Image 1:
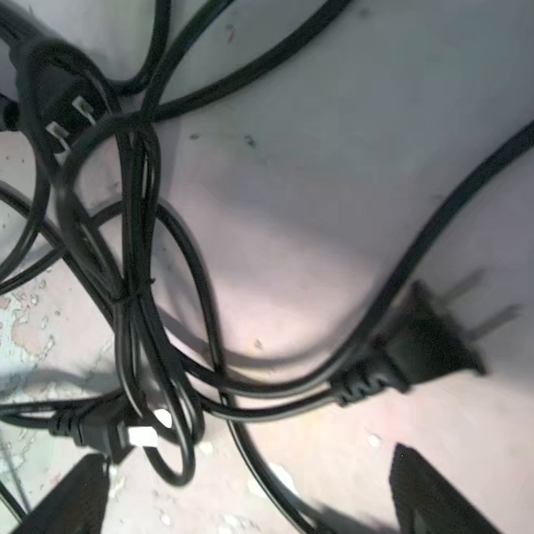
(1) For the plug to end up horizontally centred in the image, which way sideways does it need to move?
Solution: left
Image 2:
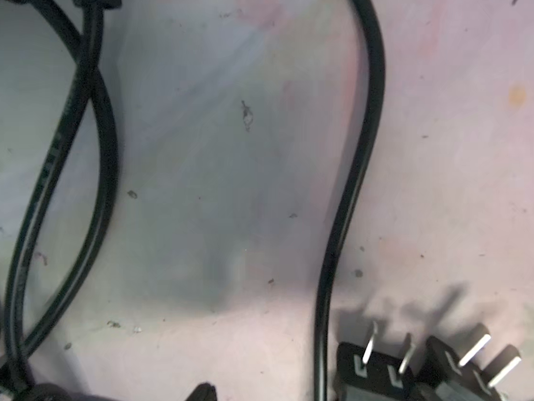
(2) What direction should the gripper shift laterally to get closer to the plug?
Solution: right
